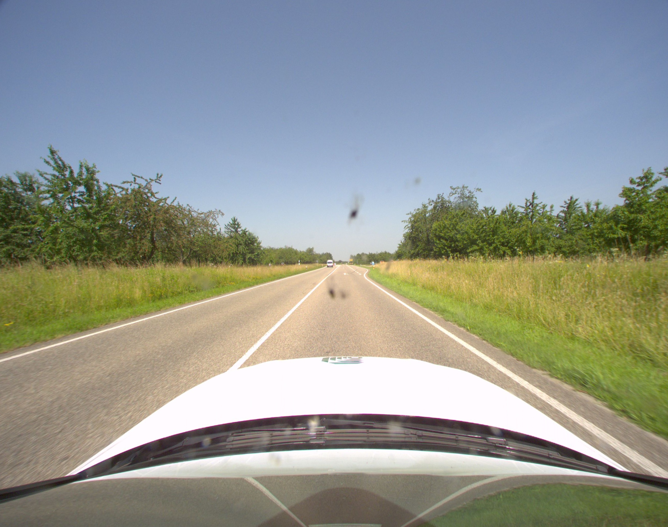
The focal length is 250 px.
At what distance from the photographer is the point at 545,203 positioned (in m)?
34.1

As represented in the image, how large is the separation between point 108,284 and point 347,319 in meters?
10.5

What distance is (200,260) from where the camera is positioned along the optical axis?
38.8 m

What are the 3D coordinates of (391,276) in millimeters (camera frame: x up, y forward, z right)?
(-1398, 25106, 5344)

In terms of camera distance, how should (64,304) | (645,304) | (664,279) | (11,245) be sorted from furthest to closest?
(11,245) > (64,304) > (664,279) > (645,304)

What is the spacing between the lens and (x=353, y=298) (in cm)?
1063

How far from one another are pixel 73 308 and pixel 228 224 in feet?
119

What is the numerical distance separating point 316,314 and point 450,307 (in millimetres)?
3991

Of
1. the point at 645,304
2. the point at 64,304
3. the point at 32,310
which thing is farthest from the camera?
the point at 64,304

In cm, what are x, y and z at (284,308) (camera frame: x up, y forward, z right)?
(-159, 854, -185)

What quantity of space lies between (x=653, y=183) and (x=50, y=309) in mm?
27534

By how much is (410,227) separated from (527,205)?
1697 centimetres

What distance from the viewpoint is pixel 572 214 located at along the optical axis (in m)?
34.4

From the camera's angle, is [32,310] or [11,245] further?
[11,245]

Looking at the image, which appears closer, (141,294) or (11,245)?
(141,294)

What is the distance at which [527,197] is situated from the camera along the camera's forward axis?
33824mm

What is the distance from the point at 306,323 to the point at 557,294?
6835 mm

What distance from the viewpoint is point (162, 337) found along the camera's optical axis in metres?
5.35

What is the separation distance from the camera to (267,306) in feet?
29.4

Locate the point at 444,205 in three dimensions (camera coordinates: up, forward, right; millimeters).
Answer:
(8626, 38610, 16347)

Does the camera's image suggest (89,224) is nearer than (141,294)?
No

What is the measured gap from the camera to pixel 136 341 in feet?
16.4

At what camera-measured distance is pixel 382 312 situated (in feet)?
25.2
